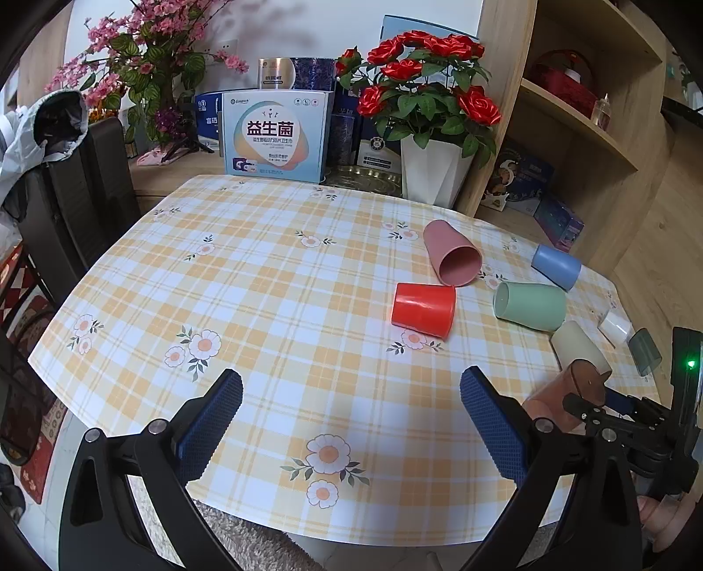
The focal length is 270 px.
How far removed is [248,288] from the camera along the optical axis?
13.11 inches

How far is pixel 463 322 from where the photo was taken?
1.131ft

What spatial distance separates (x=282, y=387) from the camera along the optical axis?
250mm

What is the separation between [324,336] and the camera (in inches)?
11.86

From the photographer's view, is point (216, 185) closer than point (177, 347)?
No

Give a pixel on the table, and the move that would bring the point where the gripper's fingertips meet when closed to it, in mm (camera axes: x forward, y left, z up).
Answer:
[271,308], offset (187, 94, 15)

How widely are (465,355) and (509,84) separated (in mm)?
495

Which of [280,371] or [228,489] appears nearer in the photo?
[228,489]

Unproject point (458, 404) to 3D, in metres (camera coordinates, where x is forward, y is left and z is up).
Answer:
(0.258, -0.117, -0.122)

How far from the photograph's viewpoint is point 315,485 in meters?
0.187

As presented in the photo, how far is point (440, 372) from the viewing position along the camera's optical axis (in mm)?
286

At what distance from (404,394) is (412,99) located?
42.9 cm

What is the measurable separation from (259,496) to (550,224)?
3.139 feet

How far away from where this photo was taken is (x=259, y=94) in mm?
487

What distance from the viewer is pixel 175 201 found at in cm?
47.4

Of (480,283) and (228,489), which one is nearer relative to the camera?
(228,489)

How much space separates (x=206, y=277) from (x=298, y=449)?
25.5 centimetres

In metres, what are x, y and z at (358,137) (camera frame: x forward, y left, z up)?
(0.702, -0.024, 0.452)
